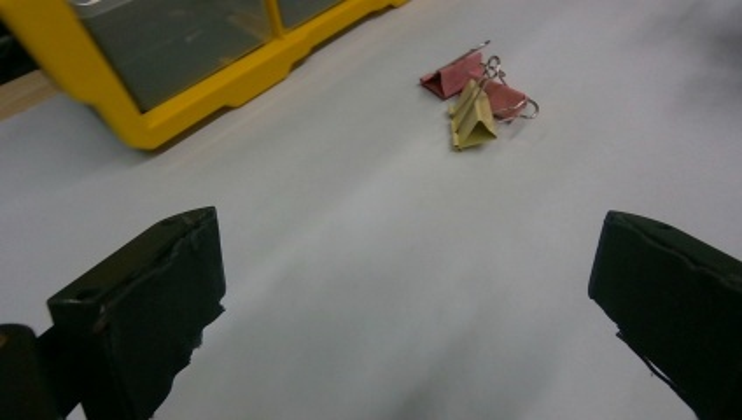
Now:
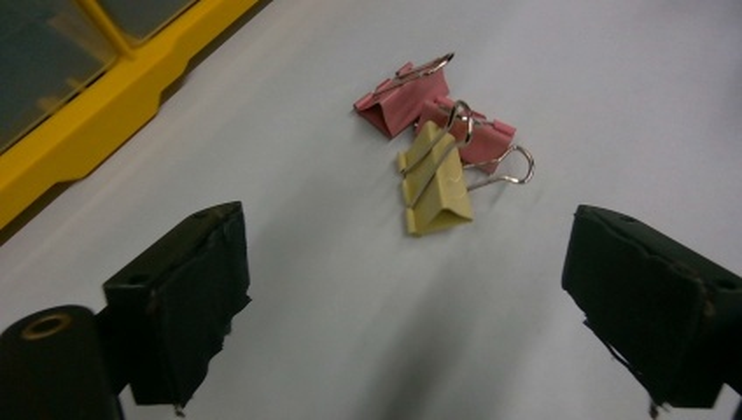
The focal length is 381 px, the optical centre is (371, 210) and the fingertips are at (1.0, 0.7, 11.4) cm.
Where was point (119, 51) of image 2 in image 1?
[275, 34]
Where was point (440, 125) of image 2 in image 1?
[478, 80]
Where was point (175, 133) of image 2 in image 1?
[298, 88]
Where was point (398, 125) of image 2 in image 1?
[450, 89]
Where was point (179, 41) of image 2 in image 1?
[310, 32]
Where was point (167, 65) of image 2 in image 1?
[301, 46]
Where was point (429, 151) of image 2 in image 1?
[470, 95]
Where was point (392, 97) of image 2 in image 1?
[448, 70]
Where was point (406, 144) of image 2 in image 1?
[455, 102]
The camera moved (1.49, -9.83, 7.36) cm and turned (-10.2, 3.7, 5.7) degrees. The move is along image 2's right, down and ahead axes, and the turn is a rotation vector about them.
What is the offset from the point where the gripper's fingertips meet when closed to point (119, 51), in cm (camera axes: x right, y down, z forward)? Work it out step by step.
Match in image 1: (275, 34)
Lens distortion: small
Corrected for the turn = (275, 34) rotated by (10.2, -3.7, -5.7) degrees = (213, -48)
Shift in y = -48 - 51 = -99 px
Pixels from centre = -48 - 210 = -258 px
Depth = (focal length * move down - pixels from centre * move ahead) / shift = (381 * (-9.83) - (-258) * 7.36) / (-99) = (-3745.23 - (-1898.88)) / (-99) = -1846.35 / (-99) = 18.6 cm
Right of the camera ~ -12.4 cm
Down from the camera ~ -7.9 cm
Offset = (right, down, depth) - fingertips = (-12.4, -7.9, 18.6) - (1.0, 0.7, 11.4) = (-13.4, -8.6, 7.2) cm
Between the fingers? no
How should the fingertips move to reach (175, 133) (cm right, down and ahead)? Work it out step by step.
Match in image 1: (298, 88)
Lens distortion: small
Corrected for the turn = (298, 88) rotated by (10.2, -3.7, -5.7) degrees = (249, 15)
Shift in y = 15 - 133 = -118 px
Pixels from centre = 15 - 210 = -195 px
Depth = (focal length * move down - pixels from centre * move ahead) / shift = (381 * (-9.83) - (-195) * 7.36) / (-118) = (-3745.23 - (-1435.2)) / (-118) = -2310.03 / (-118) = 19.6 cm
Right of the camera = (x - centre x) * depth / focal length = (175 - 371) * 19.6 / 381 = -10.1 cm
Down from the camera = (y - centre y) * depth / focal length = (133 - 210) * 19.6 / 381 = -4.0 cm
Offset = (right, down, depth) - fingertips = (-10.1, -4.0, 19.6) - (1.0, 0.7, 11.4) = (-11.1, -4.7, 8.2) cm
Between the fingers? no
